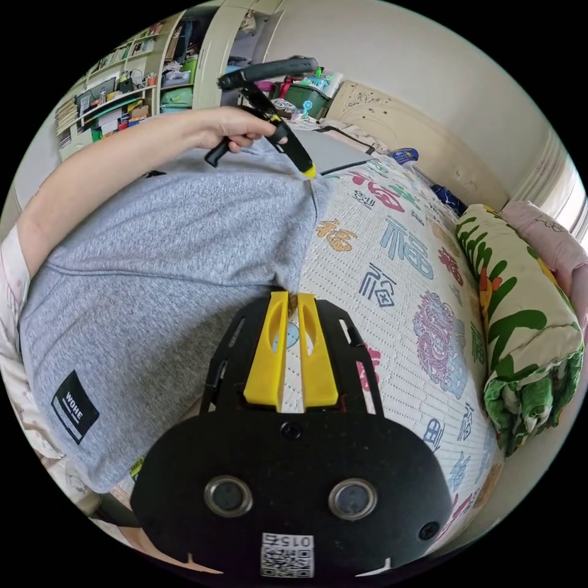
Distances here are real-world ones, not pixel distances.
Q: I want to know how far the spot at [413, 332] is from the spot at [296, 365].
A: 20.1 centimeters.
Q: Given 70 centimeters, is the spot at [290, 174] nearer the camera than that?
A: Yes.
Q: Depth to the spot at [158, 337], please.
A: 14.7 centimeters.
Q: The spot at [350, 268] — depth?
A: 26.9 centimeters.
Q: Estimate the camera's range to the spot at [431, 398].
A: 19.9 centimeters.
Q: Give me the depth of the spot at [413, 332].
A: 24.0 centimeters.
